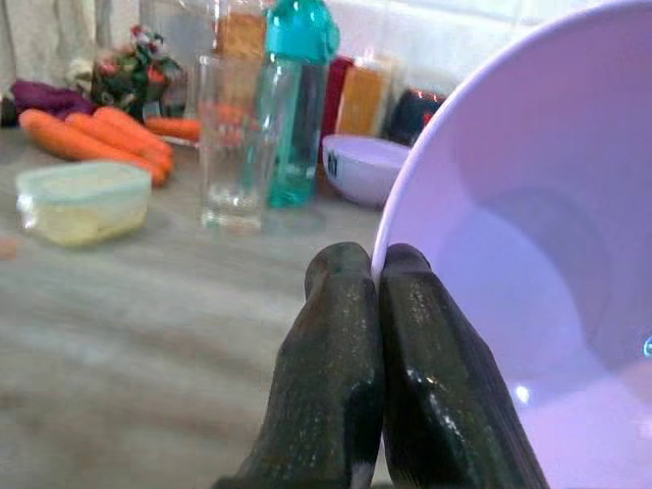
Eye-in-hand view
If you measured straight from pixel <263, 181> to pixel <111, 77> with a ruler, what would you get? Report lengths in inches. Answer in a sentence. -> A straight line from pixel <263, 181> to pixel <111, 77> would be 14.6in long.
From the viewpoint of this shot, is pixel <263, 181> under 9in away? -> No
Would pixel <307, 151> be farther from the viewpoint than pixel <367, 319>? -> Yes
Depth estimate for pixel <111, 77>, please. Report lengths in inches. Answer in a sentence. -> From the viewpoint of this photo, pixel <111, 77> is 22.6in away.
